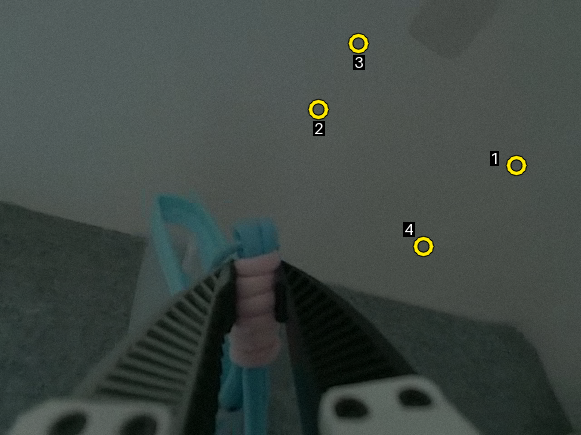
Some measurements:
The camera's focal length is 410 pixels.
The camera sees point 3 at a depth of 34.7 cm.
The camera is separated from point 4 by 53.2 cm.
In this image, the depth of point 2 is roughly 39.0 cm.
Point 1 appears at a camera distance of 44.8 cm.
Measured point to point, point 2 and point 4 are 24.8 cm apart.
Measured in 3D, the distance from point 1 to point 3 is 23.1 cm.
